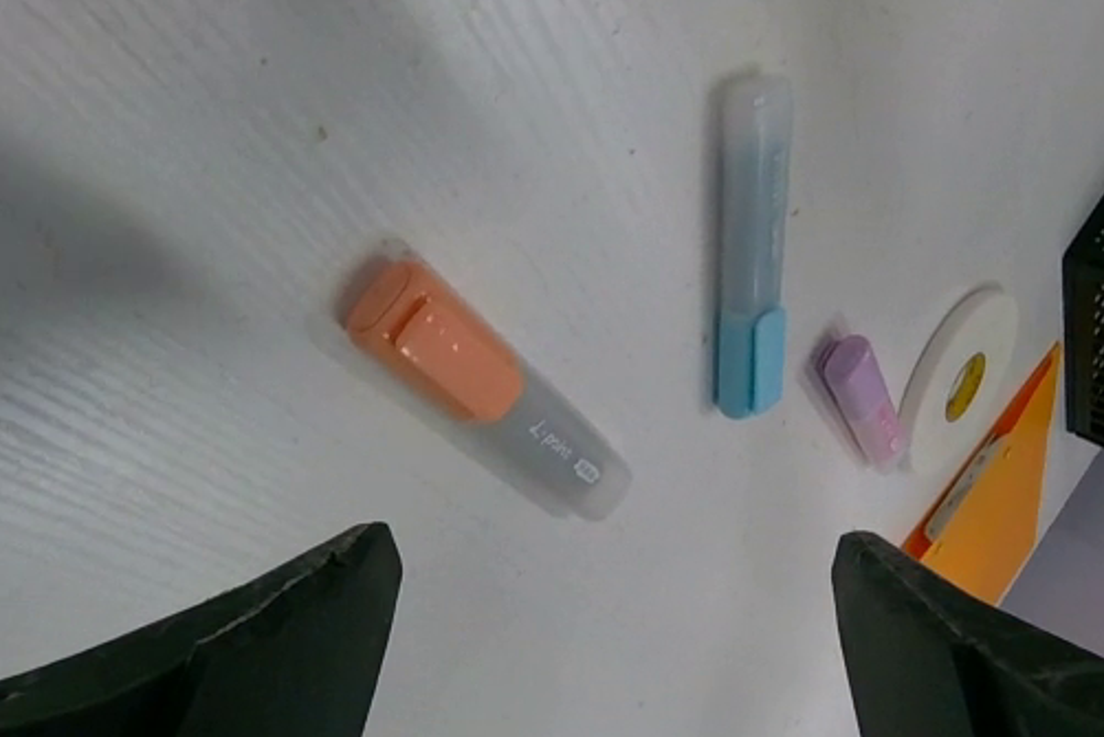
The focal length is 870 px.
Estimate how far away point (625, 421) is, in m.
0.286
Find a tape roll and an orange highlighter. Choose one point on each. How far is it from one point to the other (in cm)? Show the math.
Tape roll: at (957, 361), depth ≈ 45.2 cm
Orange highlighter: at (473, 383), depth ≈ 20.8 cm
Offset in the image plane ≈ 20.8 cm
Depth offset = 45.2 - 20.8 = 24.4 cm
Straight-line distance = sqrt(offset in the image plane^2 + depth offset^2) = sqrt(20.8^2 + 24.4^2) = 32.1 cm
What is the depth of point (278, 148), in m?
0.167
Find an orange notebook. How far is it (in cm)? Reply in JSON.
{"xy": [990, 493], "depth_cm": 61.6}
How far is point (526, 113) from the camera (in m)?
0.205
